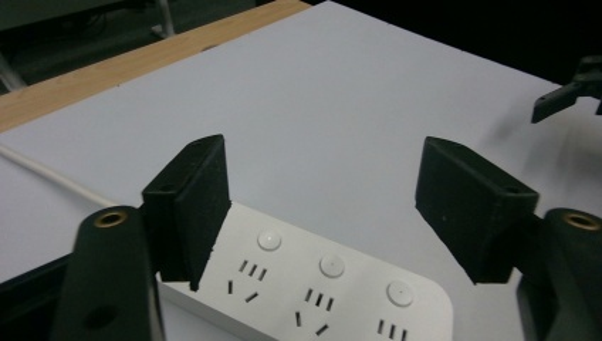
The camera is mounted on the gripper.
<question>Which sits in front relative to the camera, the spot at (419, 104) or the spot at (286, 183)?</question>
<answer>The spot at (286, 183).</answer>
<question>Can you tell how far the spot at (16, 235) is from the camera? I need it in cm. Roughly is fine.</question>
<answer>22 cm.</answer>
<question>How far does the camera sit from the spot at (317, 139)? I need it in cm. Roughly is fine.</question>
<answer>31 cm.</answer>
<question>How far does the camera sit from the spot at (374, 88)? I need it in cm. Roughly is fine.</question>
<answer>37 cm.</answer>
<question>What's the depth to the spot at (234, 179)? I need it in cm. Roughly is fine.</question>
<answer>27 cm.</answer>
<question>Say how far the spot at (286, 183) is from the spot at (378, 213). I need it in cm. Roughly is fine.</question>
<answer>8 cm.</answer>
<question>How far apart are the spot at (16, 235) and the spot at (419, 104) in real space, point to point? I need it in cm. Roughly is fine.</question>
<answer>39 cm.</answer>
